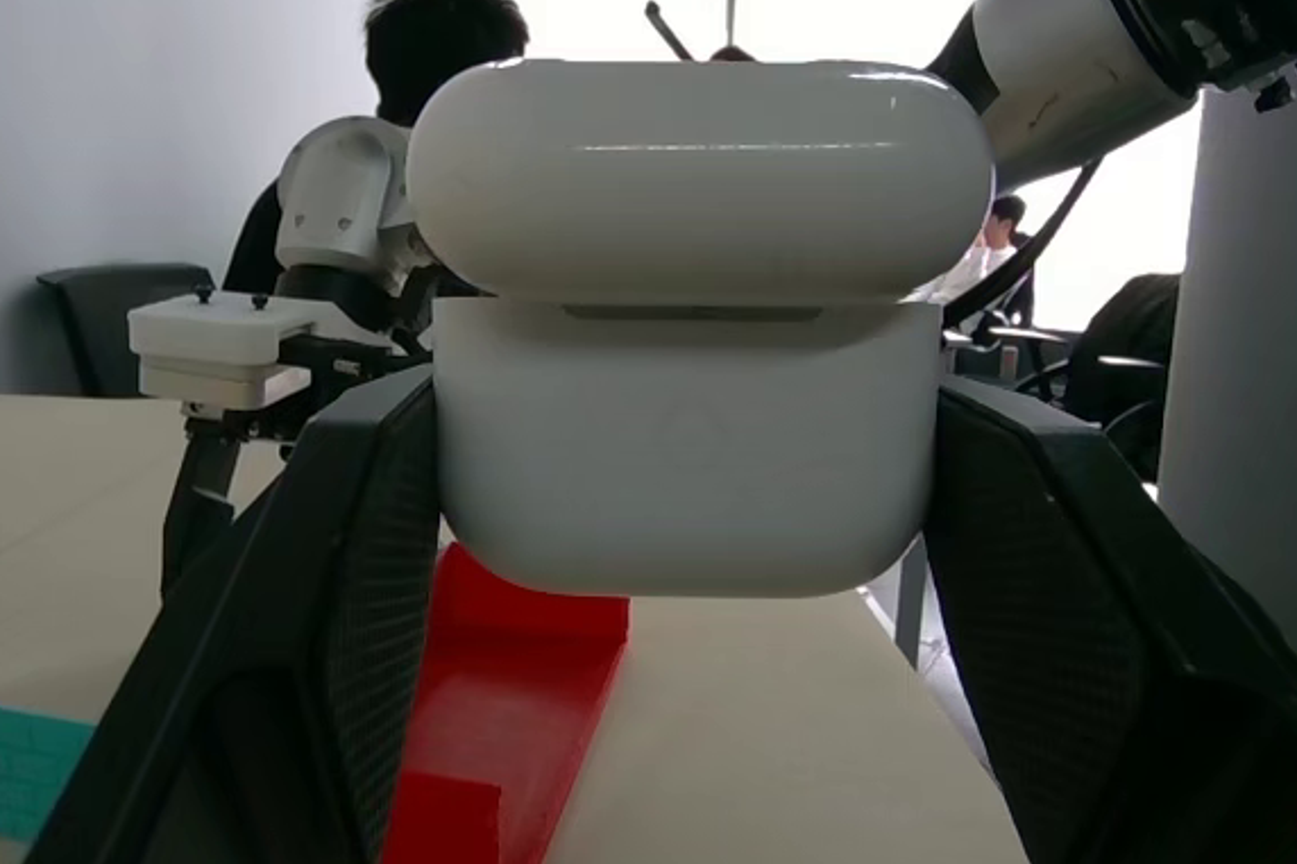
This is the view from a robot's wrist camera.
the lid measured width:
0.021 metres
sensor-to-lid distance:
0.075 metres
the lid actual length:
0.051 metres
